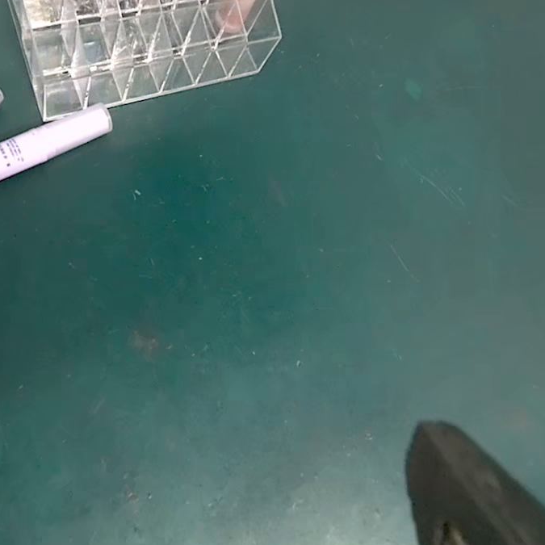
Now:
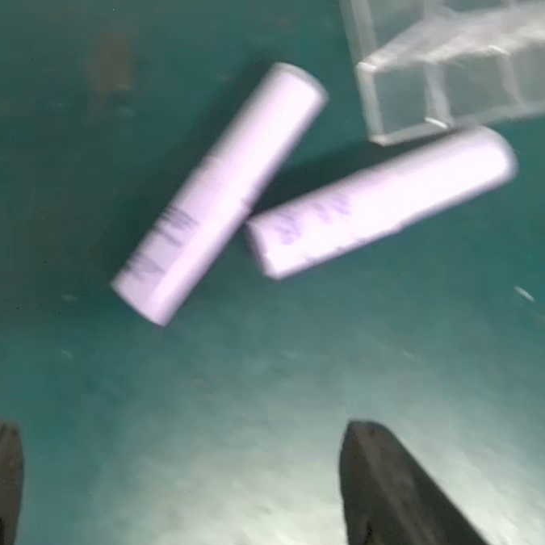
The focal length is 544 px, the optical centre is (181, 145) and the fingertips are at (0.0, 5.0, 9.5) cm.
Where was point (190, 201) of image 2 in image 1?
out of view
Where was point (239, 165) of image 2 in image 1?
out of view
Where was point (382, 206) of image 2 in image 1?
[37, 146]
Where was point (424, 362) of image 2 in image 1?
[77, 235]
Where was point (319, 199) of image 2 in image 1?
[1, 144]
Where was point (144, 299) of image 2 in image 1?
out of view
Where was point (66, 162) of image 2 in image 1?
out of view
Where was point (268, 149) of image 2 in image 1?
out of view
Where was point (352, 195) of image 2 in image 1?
[20, 141]
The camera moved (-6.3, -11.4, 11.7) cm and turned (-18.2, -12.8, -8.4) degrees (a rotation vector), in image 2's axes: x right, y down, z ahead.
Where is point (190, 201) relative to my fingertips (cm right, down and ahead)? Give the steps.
Same point in image 1: out of view, so can't triangulate
Estimated depth ~ 15.8 cm
Right of the camera = (x - centre x) * depth / focal length = (190 - 181) * 15.8 / 544 = 0.3 cm
Down from the camera = (y - centre y) * depth / focal length = (201 - 145) * 15.8 / 544 = 1.6 cm
Offset = (right, down, depth) - fingertips = (0.3, 1.6, 15.8) - (0.0, 5.0, 9.5) = (0.3, -3.4, 6.3) cm
Between the fingers? no
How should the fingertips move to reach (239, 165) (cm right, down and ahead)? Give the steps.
Same point in image 1: out of view, so can't triangulate
Estimated depth ~ 16.0 cm
Right of the camera = (x - centre x) * depth / focal length = (239 - 181) * 16.0 / 544 = 1.7 cm
Down from the camera = (y - centre y) * depth / focal length = (165 - 145) * 16.0 / 544 = 0.6 cm
Offset = (right, down, depth) - fingertips = (1.7, 0.6, 16.0) - (0.0, 5.0, 9.5) = (1.7, -4.4, 6.5) cm
Between the fingers? no
